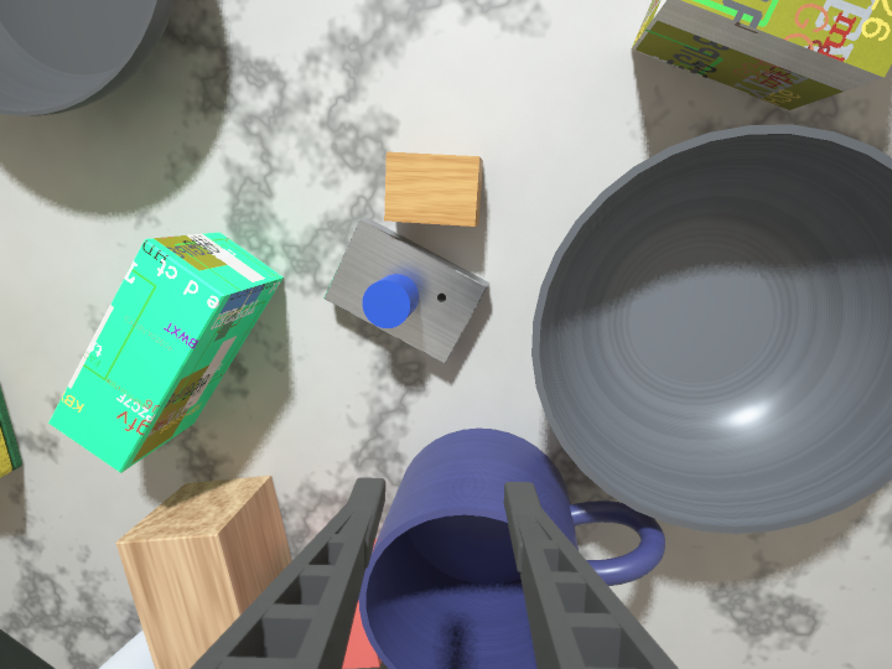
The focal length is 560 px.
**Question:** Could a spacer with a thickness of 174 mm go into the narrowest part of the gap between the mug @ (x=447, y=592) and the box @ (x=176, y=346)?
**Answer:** no

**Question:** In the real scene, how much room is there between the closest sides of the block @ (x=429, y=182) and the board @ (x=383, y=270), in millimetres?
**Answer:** 5 mm

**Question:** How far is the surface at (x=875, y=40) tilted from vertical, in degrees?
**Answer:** 90°

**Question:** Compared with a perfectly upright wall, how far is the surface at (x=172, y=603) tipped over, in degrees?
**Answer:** 90°

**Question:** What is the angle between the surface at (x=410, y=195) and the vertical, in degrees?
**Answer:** 90°

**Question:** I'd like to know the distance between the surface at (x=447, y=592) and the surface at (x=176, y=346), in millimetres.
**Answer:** 181 mm

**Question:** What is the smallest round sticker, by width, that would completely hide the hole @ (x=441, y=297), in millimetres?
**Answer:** 4 mm

